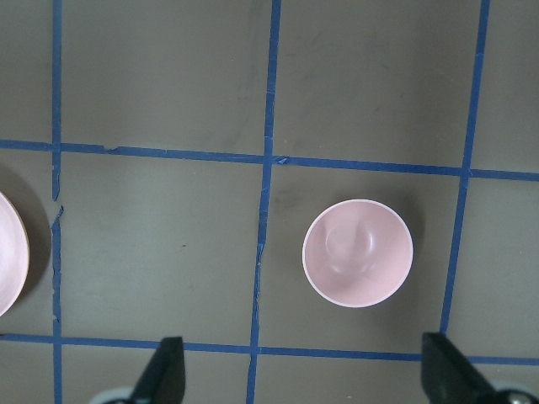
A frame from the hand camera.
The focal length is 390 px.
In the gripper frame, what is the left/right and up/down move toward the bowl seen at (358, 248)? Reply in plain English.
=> The alignment correction needed for the bowl seen at (358, 248) in the tool frame is 9.0 centimeters right and 2.9 centimeters down.
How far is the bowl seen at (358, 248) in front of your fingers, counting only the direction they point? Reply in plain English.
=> The bowl seen at (358, 248) lies ahead of the gripper tips, along the gripper axis, by 31.2 centimeters.
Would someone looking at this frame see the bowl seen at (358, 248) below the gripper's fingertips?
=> No.
